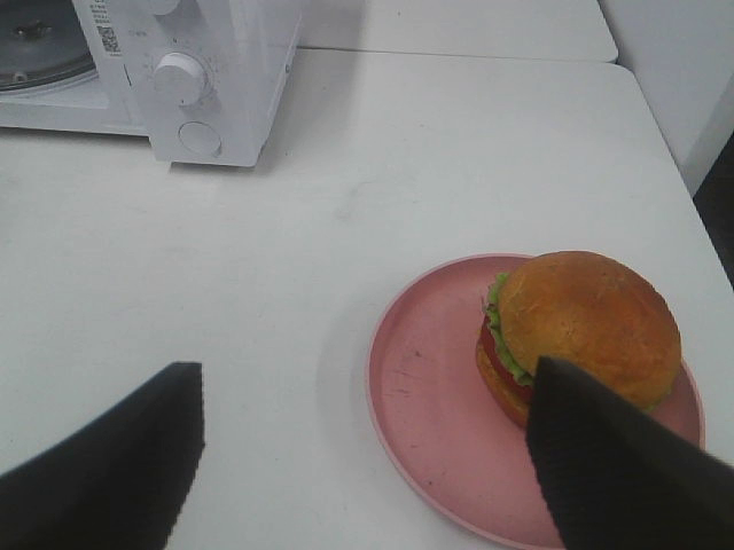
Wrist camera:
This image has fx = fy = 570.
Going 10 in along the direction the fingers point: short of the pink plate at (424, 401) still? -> no
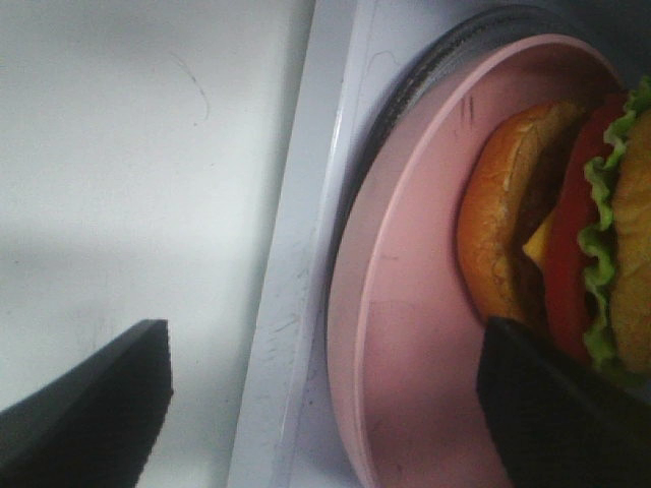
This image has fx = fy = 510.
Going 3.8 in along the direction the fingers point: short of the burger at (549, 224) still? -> no
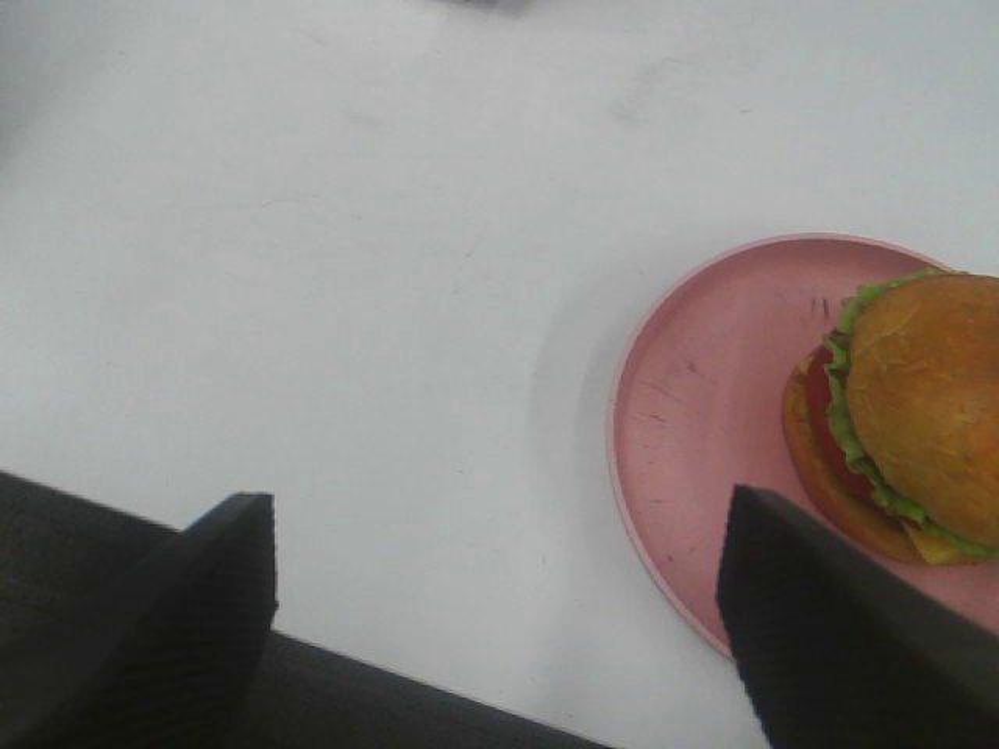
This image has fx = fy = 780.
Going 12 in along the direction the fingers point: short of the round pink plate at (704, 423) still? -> no
